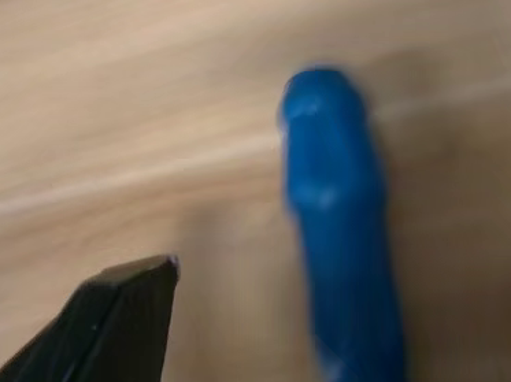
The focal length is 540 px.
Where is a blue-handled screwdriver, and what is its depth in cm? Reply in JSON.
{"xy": [343, 336], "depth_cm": 9.8}
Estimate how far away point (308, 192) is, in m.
0.10
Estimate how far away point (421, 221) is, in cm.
11.2
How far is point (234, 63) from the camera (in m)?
0.14
